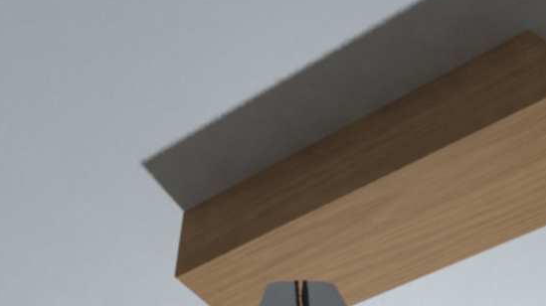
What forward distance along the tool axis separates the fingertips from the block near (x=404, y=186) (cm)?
6.2 centimeters

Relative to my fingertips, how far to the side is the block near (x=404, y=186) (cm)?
Right by 4.3 centimeters

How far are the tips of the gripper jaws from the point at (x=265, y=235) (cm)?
7.4 centimeters

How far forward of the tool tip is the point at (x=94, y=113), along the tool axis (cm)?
9.7 centimeters

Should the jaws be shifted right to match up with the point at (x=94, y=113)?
No

